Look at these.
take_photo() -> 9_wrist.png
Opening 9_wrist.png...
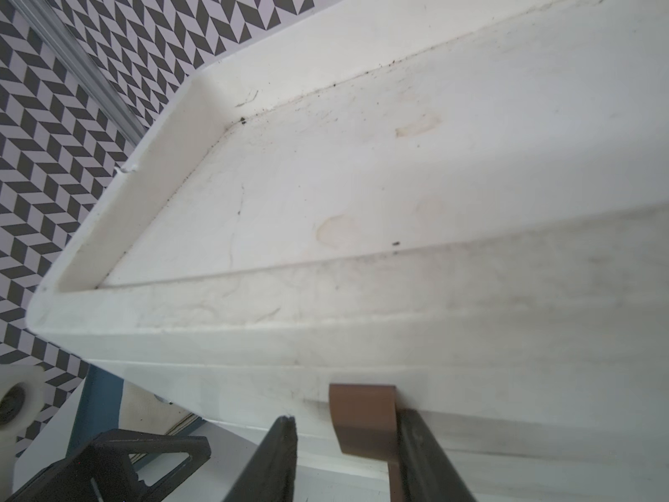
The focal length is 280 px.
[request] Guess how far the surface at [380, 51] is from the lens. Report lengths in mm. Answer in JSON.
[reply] {"result_mm": 166}
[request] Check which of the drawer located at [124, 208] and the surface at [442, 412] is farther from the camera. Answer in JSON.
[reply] {"result": "drawer located at [124, 208]"}
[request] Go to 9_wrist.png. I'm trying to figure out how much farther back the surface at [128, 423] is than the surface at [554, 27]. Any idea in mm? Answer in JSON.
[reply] {"result_mm": 230}
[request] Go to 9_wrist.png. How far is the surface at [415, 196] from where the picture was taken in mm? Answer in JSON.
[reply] {"result_mm": 90}
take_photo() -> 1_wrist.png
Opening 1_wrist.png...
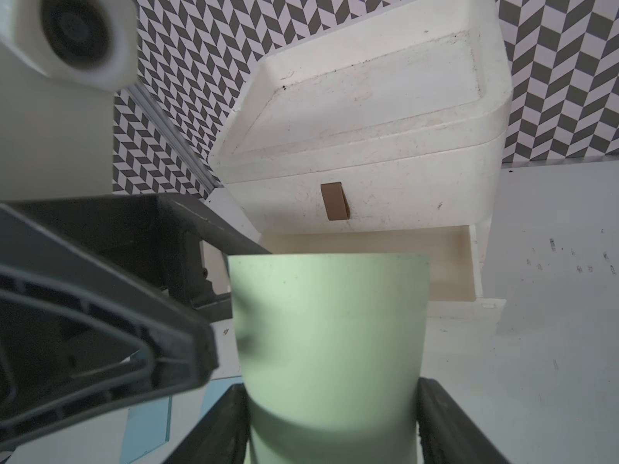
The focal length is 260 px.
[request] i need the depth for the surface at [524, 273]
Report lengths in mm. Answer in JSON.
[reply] {"result_mm": 336}
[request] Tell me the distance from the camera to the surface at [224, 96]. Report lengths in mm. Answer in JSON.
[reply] {"result_mm": 598}
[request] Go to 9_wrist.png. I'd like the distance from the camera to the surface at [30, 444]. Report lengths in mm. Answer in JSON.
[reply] {"result_mm": 419}
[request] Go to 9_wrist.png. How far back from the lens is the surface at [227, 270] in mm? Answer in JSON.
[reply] {"result_mm": 104}
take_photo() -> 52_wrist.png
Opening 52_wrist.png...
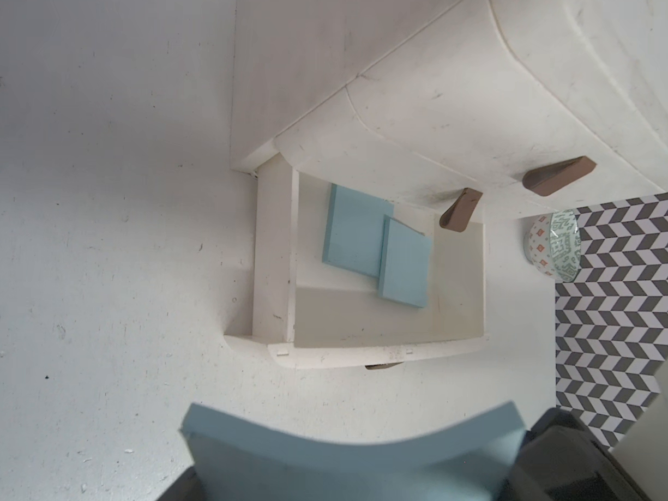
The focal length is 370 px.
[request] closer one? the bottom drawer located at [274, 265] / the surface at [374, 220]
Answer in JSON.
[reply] {"result": "bottom drawer located at [274, 265]"}
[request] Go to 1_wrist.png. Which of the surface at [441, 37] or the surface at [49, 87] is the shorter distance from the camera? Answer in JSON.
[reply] {"result": "surface at [49, 87]"}
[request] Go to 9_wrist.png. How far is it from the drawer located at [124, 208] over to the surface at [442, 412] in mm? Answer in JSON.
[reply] {"result_mm": 157}
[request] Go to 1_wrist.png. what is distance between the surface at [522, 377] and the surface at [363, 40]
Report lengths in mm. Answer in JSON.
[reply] {"result_mm": 391}
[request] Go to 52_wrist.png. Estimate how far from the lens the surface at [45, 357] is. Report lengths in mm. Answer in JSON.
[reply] {"result_mm": 229}
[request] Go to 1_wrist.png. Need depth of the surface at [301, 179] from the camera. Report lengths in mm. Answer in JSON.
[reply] {"result_mm": 239}
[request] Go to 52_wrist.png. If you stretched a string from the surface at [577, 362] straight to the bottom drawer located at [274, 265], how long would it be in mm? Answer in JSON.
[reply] {"result_mm": 676}
